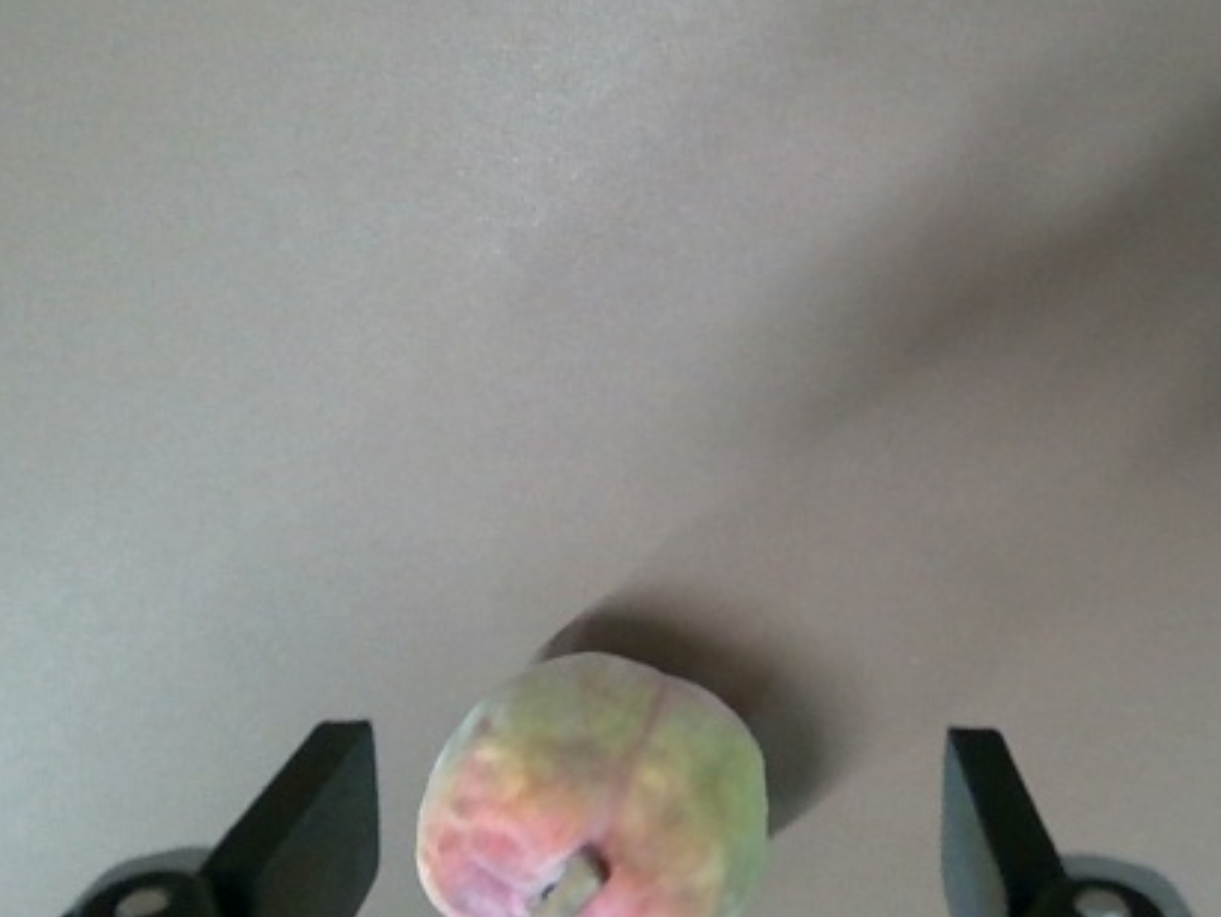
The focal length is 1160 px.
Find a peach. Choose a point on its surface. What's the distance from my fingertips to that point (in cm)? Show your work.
Where the fingertips would meet: pixel (670, 769), depth ≈ 16.4 cm
Peach: pixel (597, 829), depth ≈ 22.3 cm
Forward = object depth − fingertip depth = 22.3 − 16.4 = 5.9 cm
Right of the fingertips ≈ -1.8 cm
Down from the fingertips ≈ 3.3 cm
Total distance = √(forward² + right² + down²) = √(5.9² + (-1.8)² + 3.3²) = 7.0 cm
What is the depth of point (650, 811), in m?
0.226
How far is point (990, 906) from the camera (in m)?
0.123
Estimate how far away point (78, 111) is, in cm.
27.0
